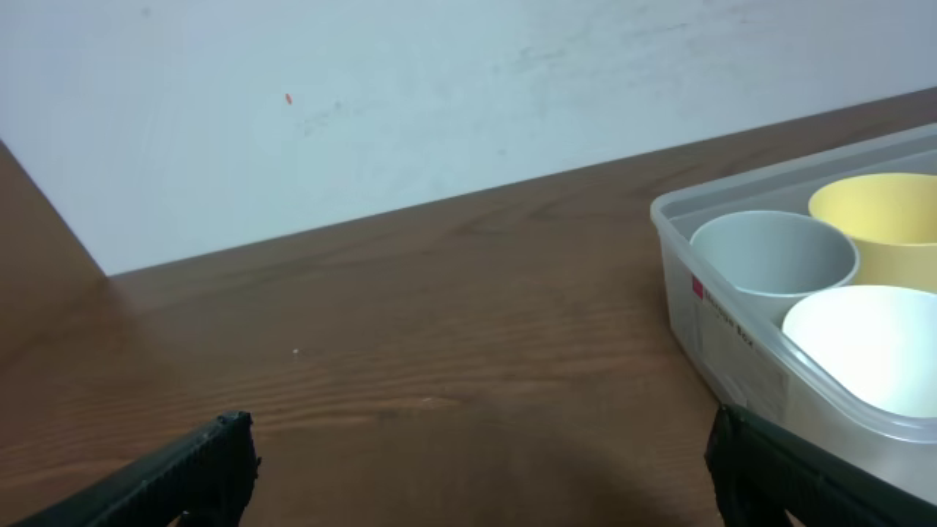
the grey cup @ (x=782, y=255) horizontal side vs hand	right
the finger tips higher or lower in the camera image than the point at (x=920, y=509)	higher
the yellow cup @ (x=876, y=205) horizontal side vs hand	right
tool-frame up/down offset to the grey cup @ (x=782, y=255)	down: 0.040 m
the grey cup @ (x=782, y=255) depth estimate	0.265 m
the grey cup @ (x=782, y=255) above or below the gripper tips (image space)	above
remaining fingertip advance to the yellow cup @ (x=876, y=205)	0.187 m
